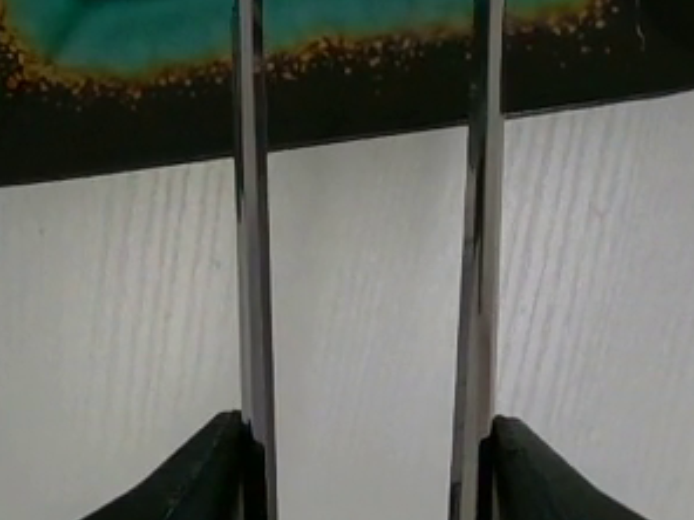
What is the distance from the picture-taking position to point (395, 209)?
0.868 ft

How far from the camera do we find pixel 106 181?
26.7 cm

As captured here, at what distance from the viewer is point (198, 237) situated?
0.270m

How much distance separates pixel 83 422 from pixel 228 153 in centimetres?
10.6

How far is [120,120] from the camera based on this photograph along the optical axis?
24.4cm

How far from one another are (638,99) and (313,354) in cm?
11.9

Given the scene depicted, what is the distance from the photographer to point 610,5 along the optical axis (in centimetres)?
22.9

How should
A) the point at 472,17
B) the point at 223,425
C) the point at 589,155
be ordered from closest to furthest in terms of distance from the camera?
1. the point at 223,425
2. the point at 472,17
3. the point at 589,155

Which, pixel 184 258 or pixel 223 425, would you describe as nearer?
pixel 223 425

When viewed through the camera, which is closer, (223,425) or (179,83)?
(223,425)

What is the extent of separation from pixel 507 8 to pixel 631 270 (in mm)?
86

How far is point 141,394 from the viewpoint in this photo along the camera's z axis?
0.285 m

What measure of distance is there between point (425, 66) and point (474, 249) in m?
0.057

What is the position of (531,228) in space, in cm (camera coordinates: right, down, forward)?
(5.3, -0.9, 26.4)

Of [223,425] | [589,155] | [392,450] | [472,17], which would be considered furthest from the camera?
[392,450]

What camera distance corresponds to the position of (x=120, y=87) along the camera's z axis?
0.798 feet

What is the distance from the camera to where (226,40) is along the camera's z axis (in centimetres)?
24.0

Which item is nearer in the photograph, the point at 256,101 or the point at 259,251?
the point at 256,101

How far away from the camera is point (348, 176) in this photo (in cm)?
26.3

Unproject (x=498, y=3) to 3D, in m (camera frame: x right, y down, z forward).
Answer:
(0.038, -0.064, 0.232)

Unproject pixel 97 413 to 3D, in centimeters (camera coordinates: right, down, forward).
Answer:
(-7.8, 4.8, 28.8)

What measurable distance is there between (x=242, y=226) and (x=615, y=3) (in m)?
0.116

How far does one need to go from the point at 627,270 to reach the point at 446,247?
0.176 ft
